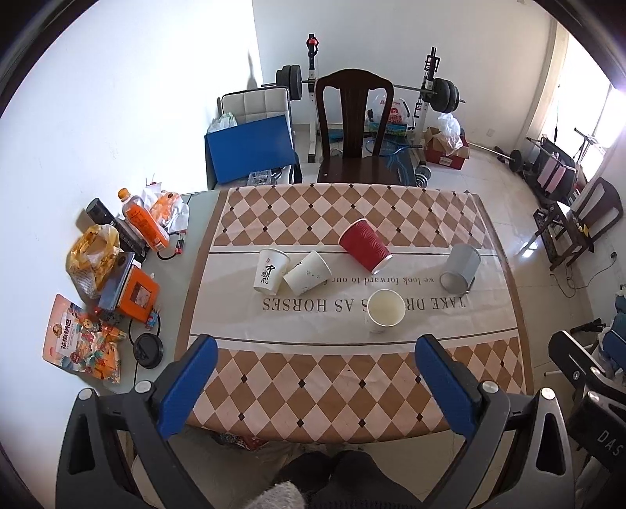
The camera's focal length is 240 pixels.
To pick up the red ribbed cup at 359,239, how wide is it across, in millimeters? roughly 75 millimeters
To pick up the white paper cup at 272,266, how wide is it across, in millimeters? roughly 62 millimeters
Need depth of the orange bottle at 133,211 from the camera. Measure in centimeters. roughly 48.7 centimeters
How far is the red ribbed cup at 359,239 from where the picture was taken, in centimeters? roughly 54.5 centimeters
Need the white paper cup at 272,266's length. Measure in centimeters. roughly 10.3 centimeters
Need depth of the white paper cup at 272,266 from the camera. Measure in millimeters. roughly 529 millimeters
